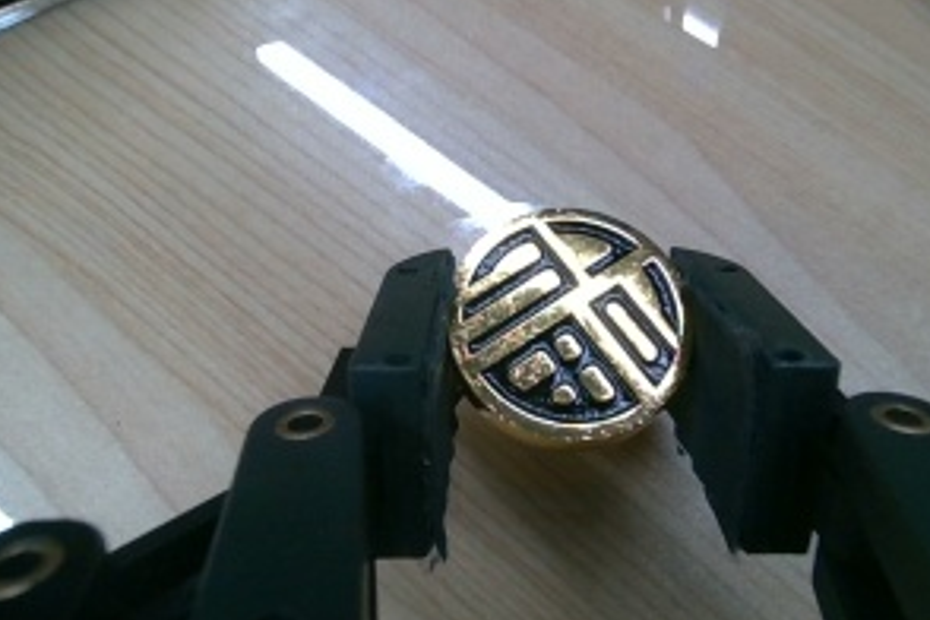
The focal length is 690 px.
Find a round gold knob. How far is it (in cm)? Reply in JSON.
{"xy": [564, 308], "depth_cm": 8.2}
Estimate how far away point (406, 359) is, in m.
0.070
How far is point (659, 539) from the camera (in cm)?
10.8
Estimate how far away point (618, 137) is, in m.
0.137
